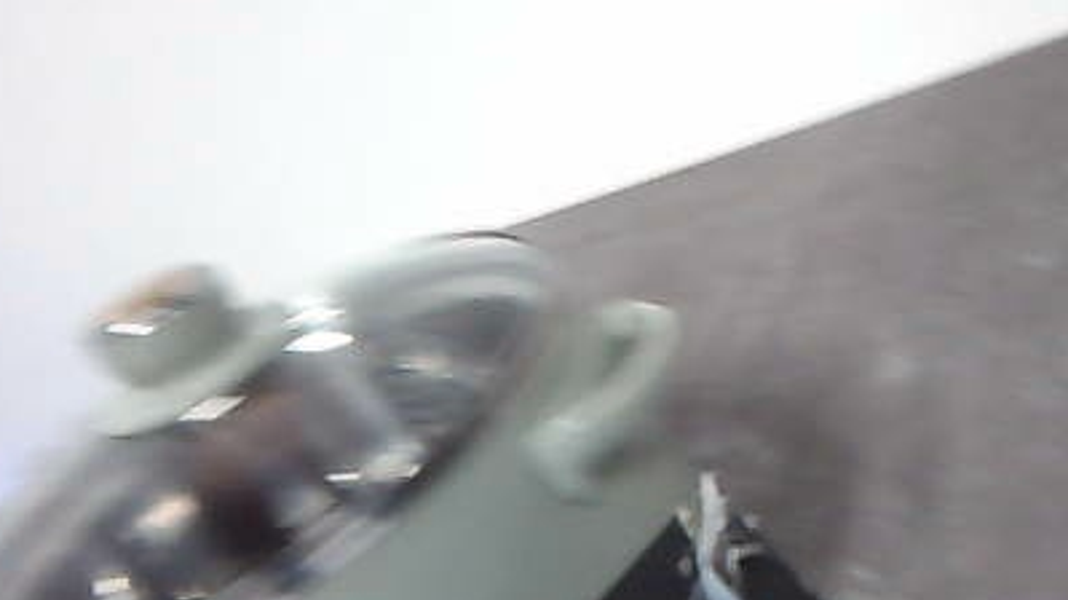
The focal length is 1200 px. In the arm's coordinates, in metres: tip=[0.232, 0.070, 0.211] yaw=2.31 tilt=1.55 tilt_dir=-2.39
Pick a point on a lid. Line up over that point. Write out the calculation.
Lid: at (73, 569)
Spot straight below the gripper: below the image
Gap right in the image ≈ -0.275 m
Gap up in the image ≈ 0.246 m
Image right, in the arm's axes = (cos(yaw), sin(yaw)) = (cos(2.31), sin(2.31)) = (-0.674, 0.739)
Image up, in the arm's axes = (-sin(yaw), cos(yaw)) = (-0.739, -0.674)
Move = gap right * image right + gap up * image up = -0.275 * (-0.674, 0.739) + 0.246 * (-0.739, -0.674) = (0.004, -0.369) m
New position = tip + move = (0.232, 0.070) + (0.004, -0.369) = (0.236, -0.299) m
Distance to move = sqrt(0.004^2 + (-0.369)^2) = 0.369 m
Lined up already (within 0.02 m)? 0.369 >= 0.02, so no
